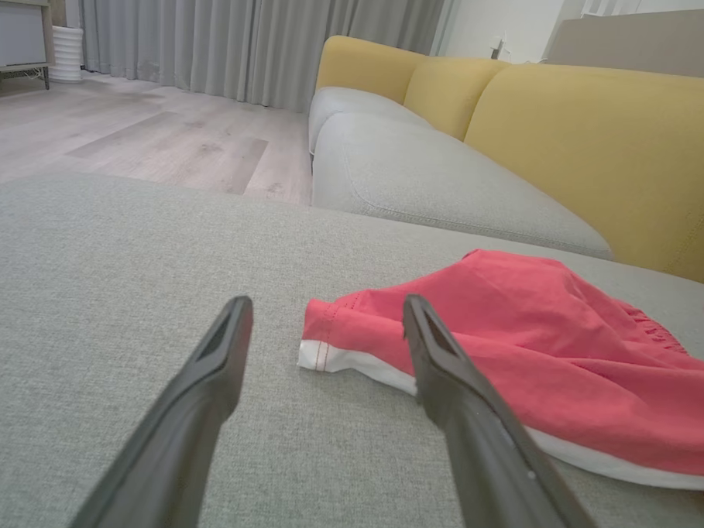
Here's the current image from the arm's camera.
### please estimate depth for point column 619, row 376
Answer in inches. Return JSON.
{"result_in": 8.5}

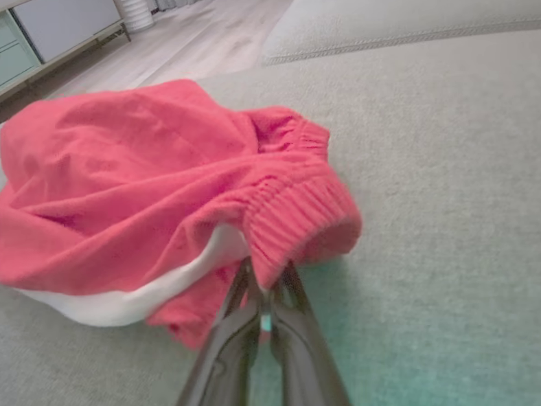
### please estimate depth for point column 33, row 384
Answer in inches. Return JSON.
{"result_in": 5.7}

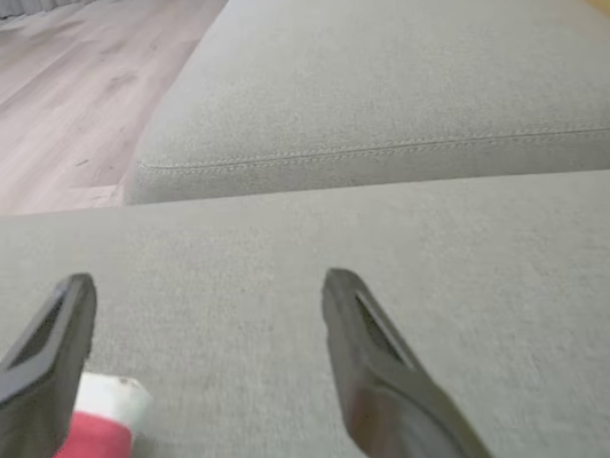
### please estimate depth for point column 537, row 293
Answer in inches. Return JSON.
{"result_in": 10.6}

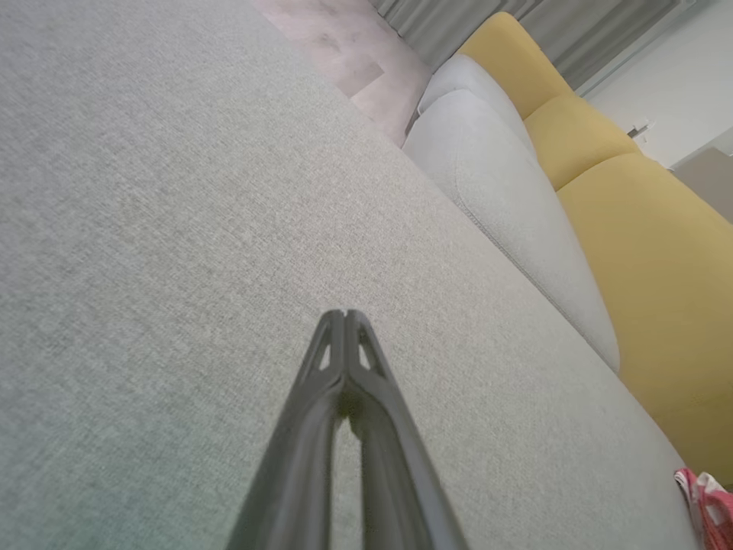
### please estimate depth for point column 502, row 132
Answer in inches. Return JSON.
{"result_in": 45.4}

